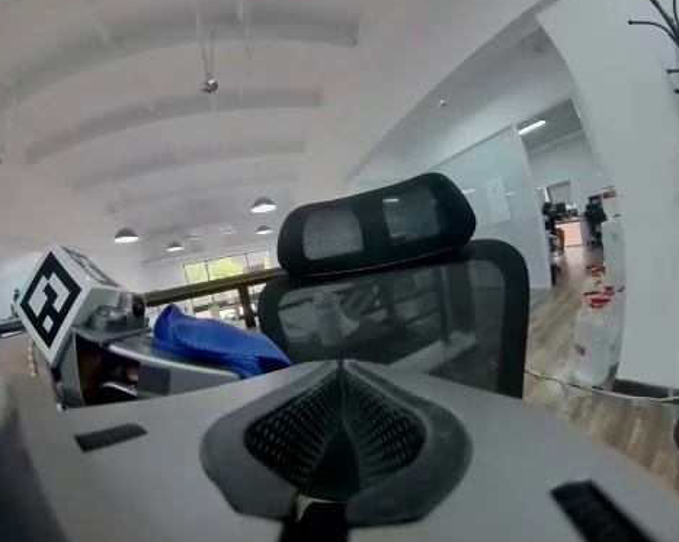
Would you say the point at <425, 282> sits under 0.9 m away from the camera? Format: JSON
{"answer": true}
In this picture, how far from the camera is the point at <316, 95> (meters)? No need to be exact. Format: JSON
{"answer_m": 2.92}
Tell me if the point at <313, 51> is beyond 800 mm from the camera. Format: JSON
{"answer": true}
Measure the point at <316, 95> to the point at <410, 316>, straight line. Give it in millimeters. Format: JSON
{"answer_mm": 3902}
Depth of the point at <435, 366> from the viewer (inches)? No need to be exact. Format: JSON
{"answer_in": 14}
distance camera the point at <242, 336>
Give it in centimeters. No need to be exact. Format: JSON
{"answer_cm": 17}
